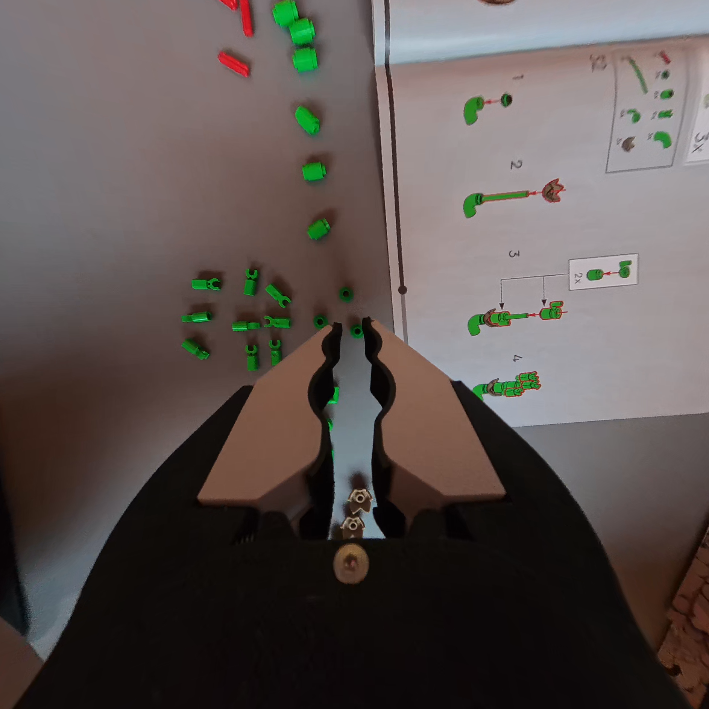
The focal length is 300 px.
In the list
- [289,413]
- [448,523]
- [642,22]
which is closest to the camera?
[448,523]

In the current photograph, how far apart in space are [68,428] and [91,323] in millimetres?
63

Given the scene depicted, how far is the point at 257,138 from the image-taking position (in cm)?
15.8

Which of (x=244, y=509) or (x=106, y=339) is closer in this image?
(x=244, y=509)

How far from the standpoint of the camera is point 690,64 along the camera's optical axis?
0.463 feet

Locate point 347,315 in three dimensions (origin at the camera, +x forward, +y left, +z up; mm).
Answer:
(168, 4, 22)

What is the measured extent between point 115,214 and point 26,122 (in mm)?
63

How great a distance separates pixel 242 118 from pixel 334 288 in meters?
0.099

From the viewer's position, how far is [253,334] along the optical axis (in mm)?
170

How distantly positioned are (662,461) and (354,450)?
0.178 meters

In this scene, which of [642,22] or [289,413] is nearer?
[289,413]

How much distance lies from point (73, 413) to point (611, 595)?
0.241m

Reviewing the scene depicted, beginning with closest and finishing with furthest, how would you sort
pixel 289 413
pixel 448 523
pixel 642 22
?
1. pixel 448 523
2. pixel 289 413
3. pixel 642 22

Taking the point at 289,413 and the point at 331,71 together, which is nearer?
the point at 289,413

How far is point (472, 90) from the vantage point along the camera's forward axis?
149 millimetres

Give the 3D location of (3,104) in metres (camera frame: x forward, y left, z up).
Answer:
(0.158, 0.183, 0.130)

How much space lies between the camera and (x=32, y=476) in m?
0.181

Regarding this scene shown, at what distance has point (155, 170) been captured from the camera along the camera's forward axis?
6.33 inches

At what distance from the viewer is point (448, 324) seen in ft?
0.550

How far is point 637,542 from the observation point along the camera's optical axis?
179 millimetres

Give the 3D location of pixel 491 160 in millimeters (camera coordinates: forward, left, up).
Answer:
(154, -70, 100)

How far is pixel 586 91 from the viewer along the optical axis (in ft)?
0.478

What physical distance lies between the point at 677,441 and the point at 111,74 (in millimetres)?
365
